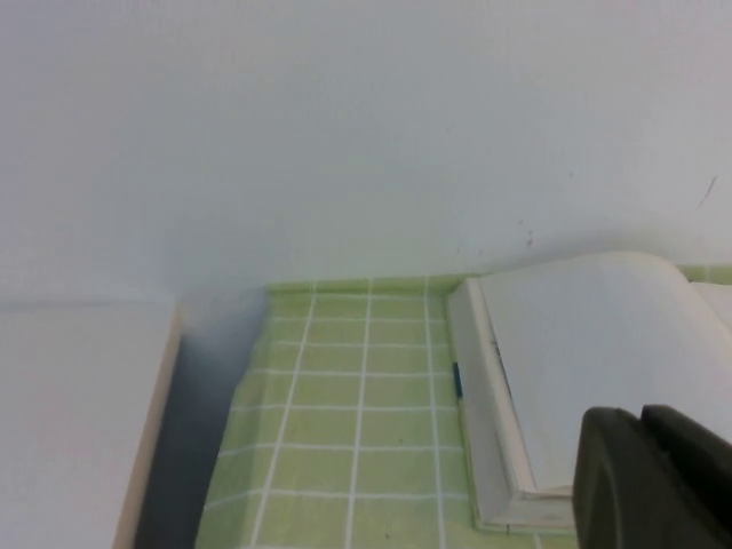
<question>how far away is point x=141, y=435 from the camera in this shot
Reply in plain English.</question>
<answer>The picture puts point x=141, y=435 at a depth of 48.7 centimetres.</answer>
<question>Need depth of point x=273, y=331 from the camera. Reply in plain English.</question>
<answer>Point x=273, y=331 is at a depth of 58.6 centimetres.</answer>
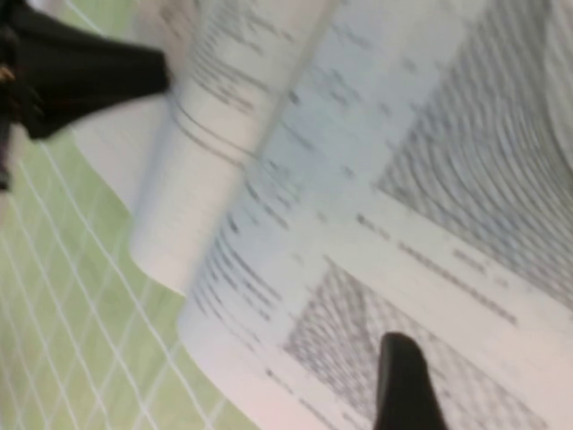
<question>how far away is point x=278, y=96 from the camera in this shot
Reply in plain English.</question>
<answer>The picture puts point x=278, y=96 at a depth of 21.4 centimetres.</answer>
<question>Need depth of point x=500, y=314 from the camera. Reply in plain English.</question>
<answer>Point x=500, y=314 is at a depth of 15.4 centimetres.</answer>
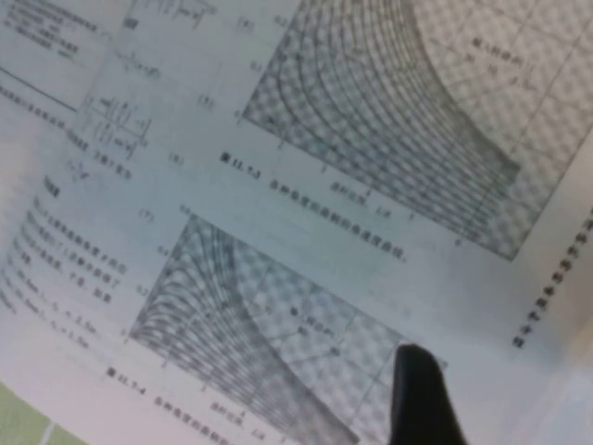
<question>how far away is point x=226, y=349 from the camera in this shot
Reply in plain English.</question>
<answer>The picture puts point x=226, y=349 at a depth of 15.7 centimetres.</answer>
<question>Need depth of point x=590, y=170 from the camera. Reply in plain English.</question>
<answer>Point x=590, y=170 is at a depth of 14.0 centimetres.</answer>
